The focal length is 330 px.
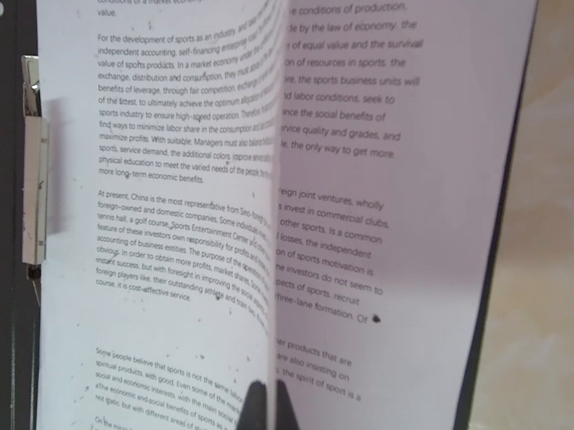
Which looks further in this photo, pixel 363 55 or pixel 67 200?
pixel 67 200

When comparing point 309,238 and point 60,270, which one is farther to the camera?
point 60,270

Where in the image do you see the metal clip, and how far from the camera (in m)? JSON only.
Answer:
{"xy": [34, 183], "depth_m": 0.153}

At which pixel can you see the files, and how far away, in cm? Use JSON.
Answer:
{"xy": [154, 223], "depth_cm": 16.4}

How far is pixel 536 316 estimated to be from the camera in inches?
5.06

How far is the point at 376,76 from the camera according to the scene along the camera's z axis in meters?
0.134

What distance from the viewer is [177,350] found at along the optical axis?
16.7cm

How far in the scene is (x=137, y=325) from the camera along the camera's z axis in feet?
0.563

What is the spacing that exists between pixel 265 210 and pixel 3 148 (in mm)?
173

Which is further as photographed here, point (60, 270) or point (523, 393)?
point (60, 270)

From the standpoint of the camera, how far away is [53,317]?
18.5 centimetres

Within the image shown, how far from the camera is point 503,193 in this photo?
12.7 cm

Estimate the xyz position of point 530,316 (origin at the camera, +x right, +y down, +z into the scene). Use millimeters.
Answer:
(90, 35, 129)

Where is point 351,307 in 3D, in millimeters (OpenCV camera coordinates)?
(27, 37, 143)

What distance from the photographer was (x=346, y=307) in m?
0.143

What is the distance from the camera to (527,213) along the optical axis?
126mm

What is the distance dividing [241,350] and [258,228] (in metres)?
0.057

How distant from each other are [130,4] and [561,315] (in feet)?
0.738

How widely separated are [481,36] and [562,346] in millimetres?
110

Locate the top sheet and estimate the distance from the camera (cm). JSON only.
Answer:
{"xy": [383, 147], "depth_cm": 13.6}
